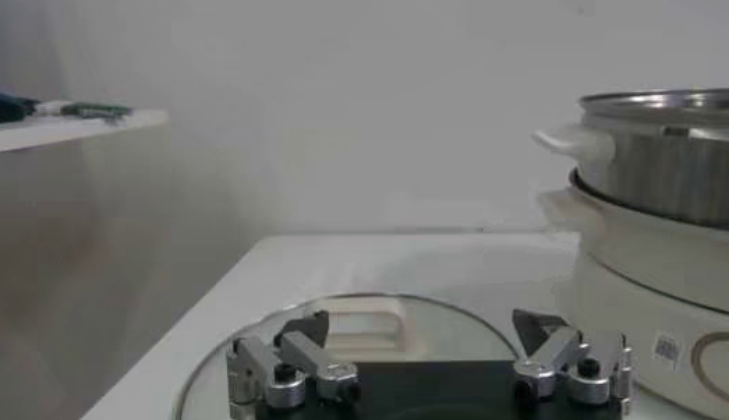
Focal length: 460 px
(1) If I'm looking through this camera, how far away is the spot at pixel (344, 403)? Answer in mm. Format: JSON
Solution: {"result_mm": 151}
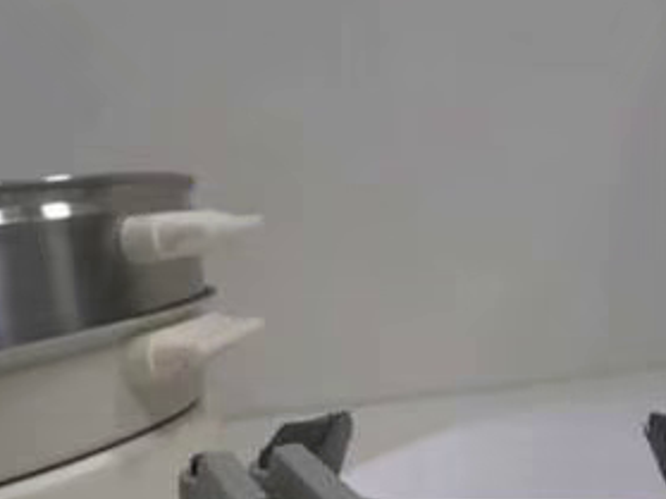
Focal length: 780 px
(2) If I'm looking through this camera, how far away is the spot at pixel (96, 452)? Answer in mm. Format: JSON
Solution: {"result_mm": 401}
